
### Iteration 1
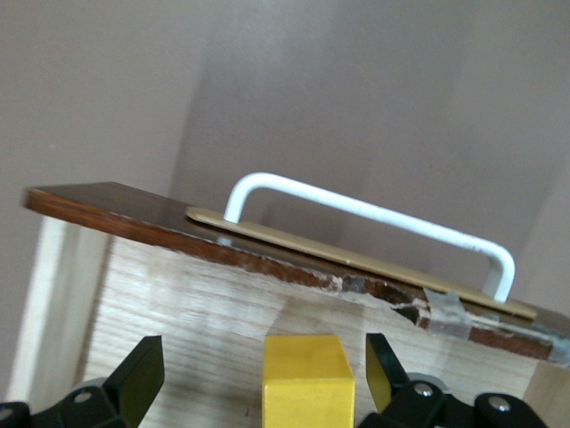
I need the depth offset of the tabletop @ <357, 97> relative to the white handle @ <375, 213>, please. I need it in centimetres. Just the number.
12.5
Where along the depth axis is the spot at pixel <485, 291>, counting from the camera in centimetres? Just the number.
20.7
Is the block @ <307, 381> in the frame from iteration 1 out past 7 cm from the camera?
Yes.

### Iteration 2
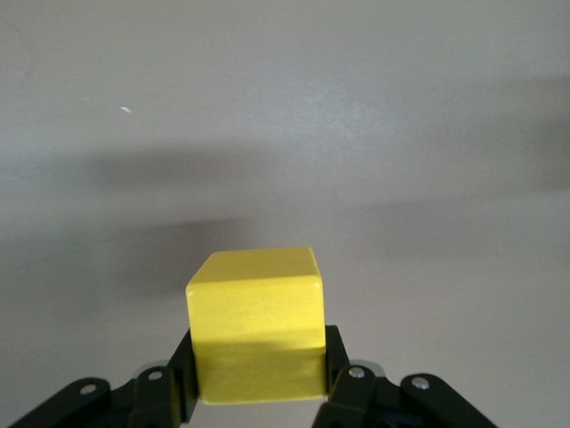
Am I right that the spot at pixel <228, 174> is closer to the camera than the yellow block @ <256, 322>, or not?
No.
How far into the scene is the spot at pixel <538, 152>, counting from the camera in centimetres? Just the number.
31.4
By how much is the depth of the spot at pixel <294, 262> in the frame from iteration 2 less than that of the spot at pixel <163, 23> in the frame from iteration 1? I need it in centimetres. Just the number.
15.3

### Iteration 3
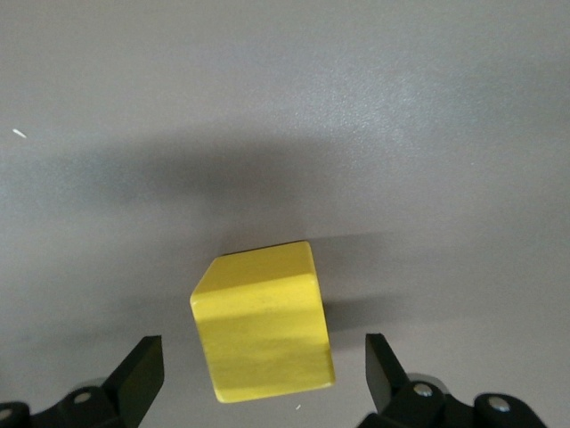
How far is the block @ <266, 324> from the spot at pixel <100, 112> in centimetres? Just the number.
12.9
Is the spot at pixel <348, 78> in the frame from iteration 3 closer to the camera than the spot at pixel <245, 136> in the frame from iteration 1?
Yes.
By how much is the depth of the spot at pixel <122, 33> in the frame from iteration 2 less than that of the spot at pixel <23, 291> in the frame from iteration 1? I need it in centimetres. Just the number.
7.6
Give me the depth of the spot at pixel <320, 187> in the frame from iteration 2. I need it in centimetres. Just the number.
30.0
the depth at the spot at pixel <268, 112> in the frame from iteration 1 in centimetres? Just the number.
31.4
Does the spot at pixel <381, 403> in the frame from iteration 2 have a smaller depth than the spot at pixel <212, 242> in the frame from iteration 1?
Yes.
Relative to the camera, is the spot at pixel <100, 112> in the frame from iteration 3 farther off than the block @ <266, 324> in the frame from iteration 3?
Yes.
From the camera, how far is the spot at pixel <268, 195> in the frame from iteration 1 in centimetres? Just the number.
33.0
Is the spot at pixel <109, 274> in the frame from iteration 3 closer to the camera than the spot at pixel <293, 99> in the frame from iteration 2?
Yes.
